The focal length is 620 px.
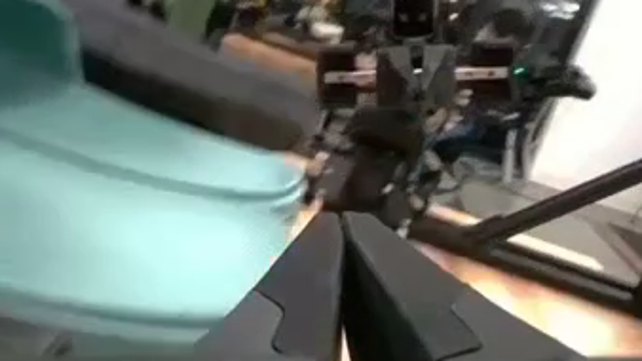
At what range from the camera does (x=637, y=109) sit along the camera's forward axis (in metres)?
4.512

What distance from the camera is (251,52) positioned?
6.686 feet

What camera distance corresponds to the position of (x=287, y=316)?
0.224 feet

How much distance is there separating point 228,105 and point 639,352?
574 millimetres

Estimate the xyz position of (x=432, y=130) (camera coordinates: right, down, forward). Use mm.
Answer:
(130, -60, 731)

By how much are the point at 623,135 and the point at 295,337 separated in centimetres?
503.4

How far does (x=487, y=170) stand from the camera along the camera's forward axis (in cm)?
367.1

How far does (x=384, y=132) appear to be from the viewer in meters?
0.743

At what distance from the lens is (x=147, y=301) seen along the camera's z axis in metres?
0.144

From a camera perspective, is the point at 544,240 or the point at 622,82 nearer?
the point at 544,240

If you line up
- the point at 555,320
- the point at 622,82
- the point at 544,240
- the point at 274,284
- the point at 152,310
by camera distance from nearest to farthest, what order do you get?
the point at 274,284 → the point at 152,310 → the point at 555,320 → the point at 544,240 → the point at 622,82

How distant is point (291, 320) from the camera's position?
0.067 metres

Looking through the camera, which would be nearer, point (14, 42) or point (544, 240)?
point (14, 42)

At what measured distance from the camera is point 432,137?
75.0 centimetres

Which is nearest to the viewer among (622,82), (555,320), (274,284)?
(274,284)

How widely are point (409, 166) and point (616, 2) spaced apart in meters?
4.258

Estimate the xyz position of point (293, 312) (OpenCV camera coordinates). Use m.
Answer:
(-0.003, 0.014, 0.069)

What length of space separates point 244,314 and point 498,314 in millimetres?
28

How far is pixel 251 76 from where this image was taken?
1.025 ft

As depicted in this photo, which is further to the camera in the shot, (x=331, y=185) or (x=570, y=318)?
(x=331, y=185)

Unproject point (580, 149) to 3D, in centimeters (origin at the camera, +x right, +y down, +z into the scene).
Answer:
(191.7, -24.0, 465.8)

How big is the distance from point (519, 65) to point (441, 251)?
0.262 metres

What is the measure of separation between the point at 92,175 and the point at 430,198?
2.168ft
